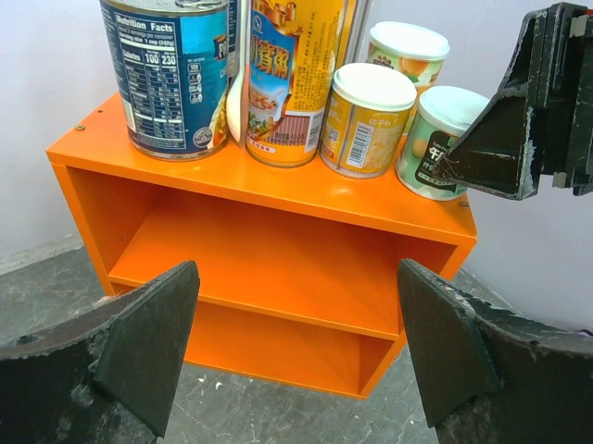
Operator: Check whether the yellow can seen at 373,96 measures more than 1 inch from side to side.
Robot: yes
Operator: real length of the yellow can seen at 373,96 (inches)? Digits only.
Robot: 3.6
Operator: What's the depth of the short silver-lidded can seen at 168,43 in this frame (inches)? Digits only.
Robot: 9.0
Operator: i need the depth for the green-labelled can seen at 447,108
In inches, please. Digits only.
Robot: 10.6
